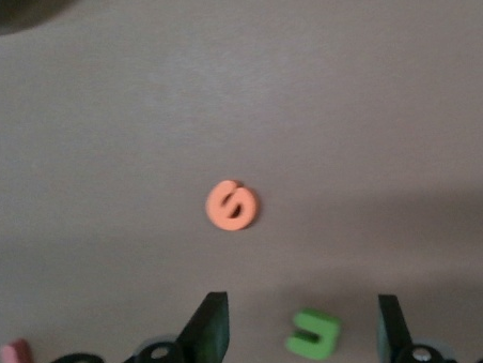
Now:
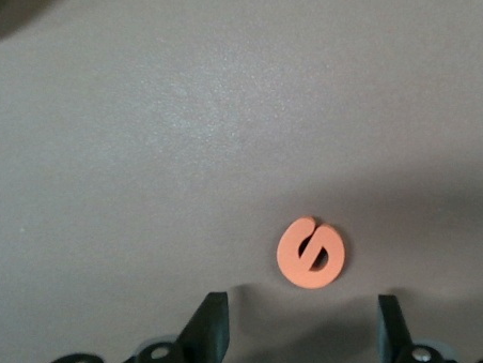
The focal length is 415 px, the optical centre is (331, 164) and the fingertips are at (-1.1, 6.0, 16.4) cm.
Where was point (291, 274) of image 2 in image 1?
[212, 219]
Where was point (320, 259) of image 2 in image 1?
[237, 211]
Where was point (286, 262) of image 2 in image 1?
[212, 210]
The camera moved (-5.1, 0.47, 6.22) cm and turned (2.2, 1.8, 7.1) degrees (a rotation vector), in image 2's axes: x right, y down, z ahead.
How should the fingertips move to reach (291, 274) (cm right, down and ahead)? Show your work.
Same point in image 1: (212, 219)
Lens distortion: small
With the camera's turn undone = (212, 219) rotated by (-2.2, -1.8, -7.1) degrees = (206, 251)
Parallax in x = 206 - 291 = -85 px
Pixels from centre = 206 - 331 = -125 px
Depth = (focal length × move right - pixels from centre × move ahead) / parallax = (415 × (-5.1) - (-125) × 6.22) / (-85) = (-2116.5 - (-777.5)) / (-85) = -1339 / (-85) = 15.8 cm
Right of the camera = (x - centre x) × depth / focal length = (291 - 331) × 15.8 / 415 = -1.5 cm
Down from the camera = (y - centre y) × depth / focal length = (274 - 164) × 15.8 / 415 = 4.2 cm
Offset = (right, down, depth) - fingertips = (-1.5, 4.2, 15.8) - (-1.1, 6.0, 16.4) = (-0.4, -1.8, -0.6) cm
Is that point where the fingertips would close? no
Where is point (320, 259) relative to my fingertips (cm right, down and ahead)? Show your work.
Same point in image 1: (237, 211)
Lens distortion: small
With the camera's turn undone = (237, 211) rotated by (-2.2, -1.8, -7.1) degrees = (230, 240)
Parallax in x = 230 - 320 = -90 px
Pixels from centre = 230 - 331 = -101 px
Depth = (focal length × move right - pixels from centre × move ahead) / parallax = (415 × (-5.1) - (-101) × 6.22) / (-90) = (-2116.5 - (-628.22)) / (-90) = -1488.28 / (-90) = 16.5 cm
Right of the camera = (x - centre x) × depth / focal length = (320 - 331) × 16.5 / 415 = -0.4 cm
Down from the camera = (y - centre y) × depth / focal length = (259 - 164) × 16.5 / 415 = 3.8 cm
Offset = (right, down, depth) - fingertips = (-0.4, 3.8, 16.5) - (-1.1, 6.0, 16.4) = (0.7, -2.2, 0.1) cm
Is that point where the fingertips would close? no
